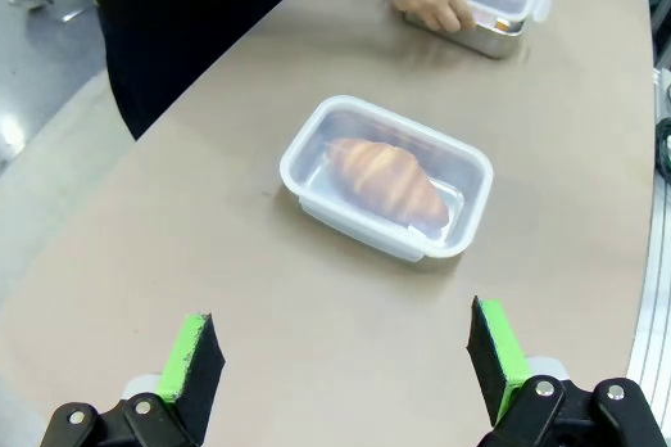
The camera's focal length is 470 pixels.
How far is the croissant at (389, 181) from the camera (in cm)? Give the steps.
Real span ≈ 13.5 cm
Edges: (328, 155), (446, 205)
Span in the image = √((446 − 328)² + (205 − 155)²) = 128 px
Depth = focal length × real span / span in the image = 470 × 13.5 / 128 = 49.6 cm
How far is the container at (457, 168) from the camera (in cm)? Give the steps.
Real span ≈ 19.7 cm
Edges: (293, 140), (478, 221)
Span in the image = √((478 − 293)² + (221 − 140)²) = 202 px
Depth = focal length × real span / span in the image = 470 × 19.7 / 202 = 45.8 cm
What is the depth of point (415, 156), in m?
0.491
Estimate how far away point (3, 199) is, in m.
1.450
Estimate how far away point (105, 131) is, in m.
1.645
